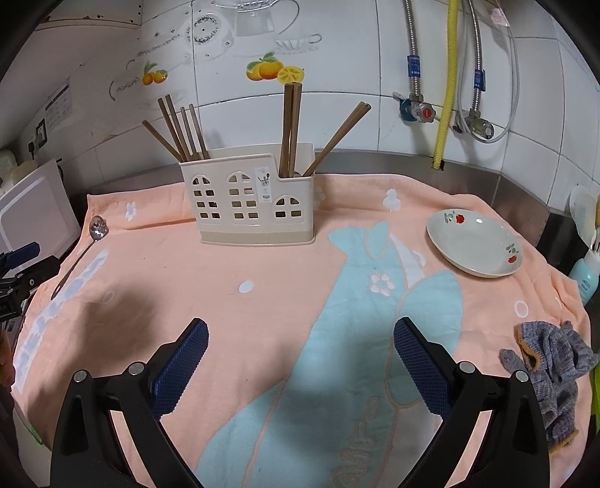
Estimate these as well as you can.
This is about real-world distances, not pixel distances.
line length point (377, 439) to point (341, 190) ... 37 centimeters
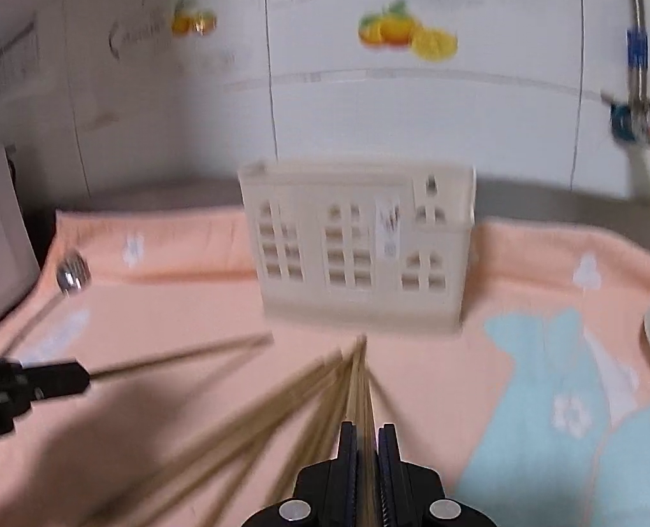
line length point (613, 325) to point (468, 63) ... 30 centimeters
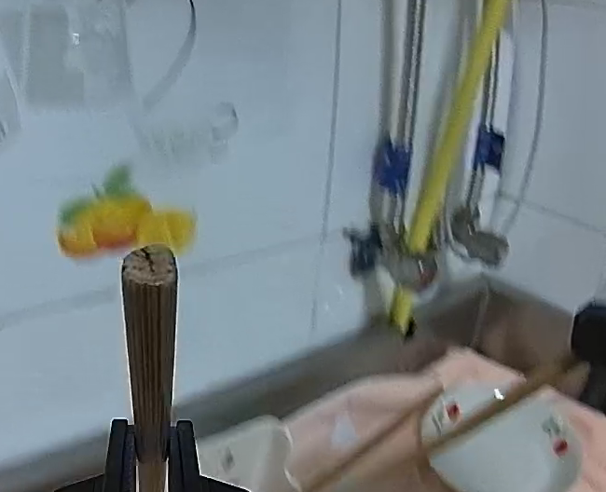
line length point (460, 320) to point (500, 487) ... 22 centimeters
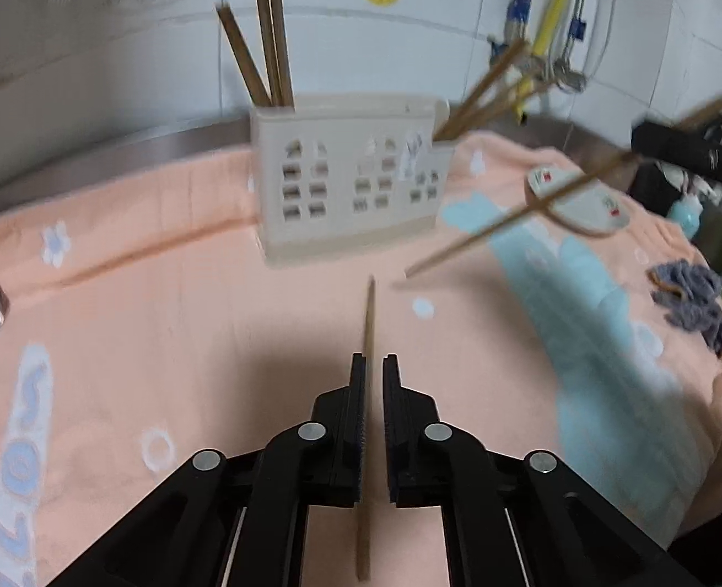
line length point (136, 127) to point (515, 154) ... 53 centimeters
